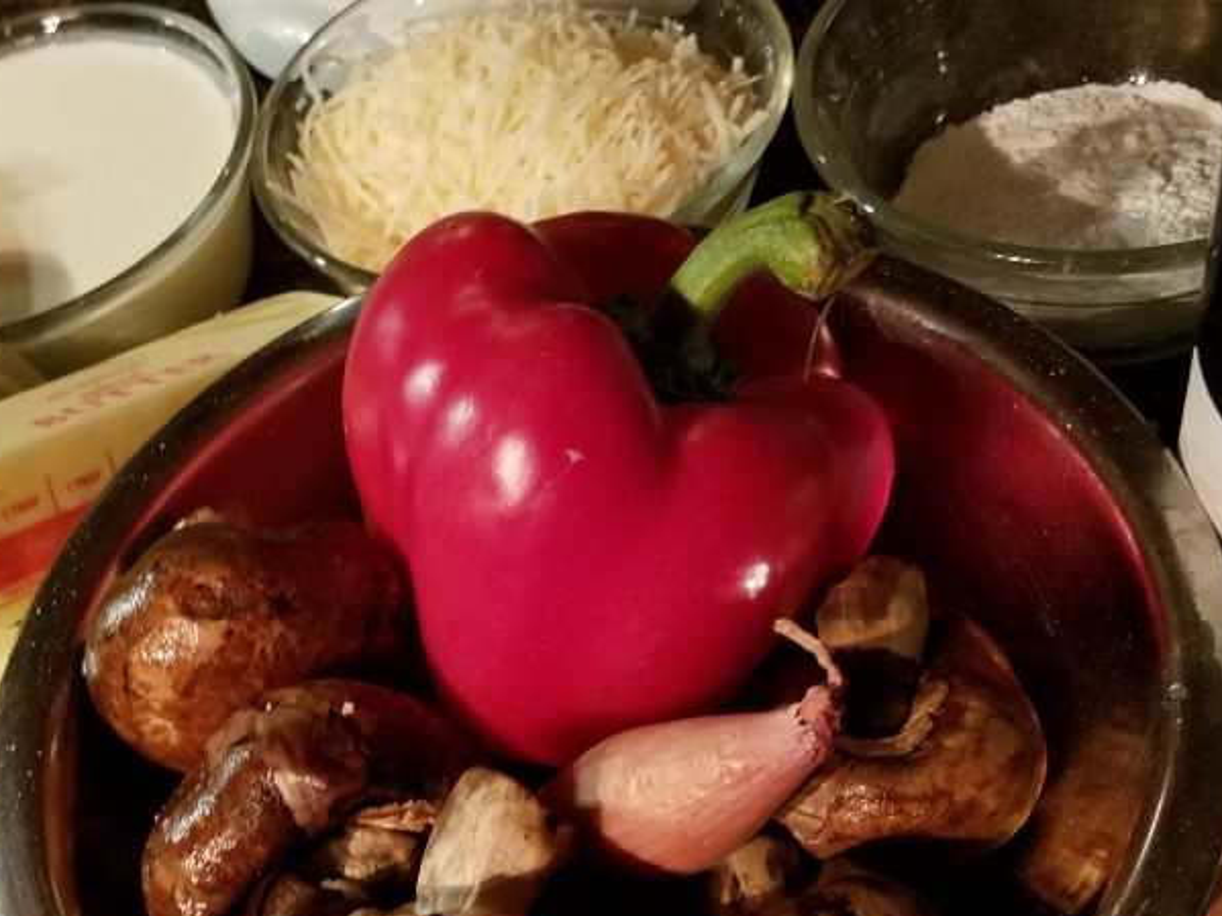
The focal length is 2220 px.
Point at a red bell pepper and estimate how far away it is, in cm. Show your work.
Position in the image: (611, 458)
Edges: (447, 704), (794, 194)
Span in pixels = √((794 - 447)² + (704 - 194)²) = 617 px
Physical span ≈ 9.2 cm
Distance = focal length · physical span / span in pixels = 2220 · 9.2 / 617 = 33.1 cm
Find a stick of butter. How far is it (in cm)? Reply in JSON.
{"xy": [15, 480], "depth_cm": 41.4}
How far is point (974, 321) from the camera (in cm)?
35.1
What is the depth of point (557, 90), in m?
0.475
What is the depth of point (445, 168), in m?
0.472
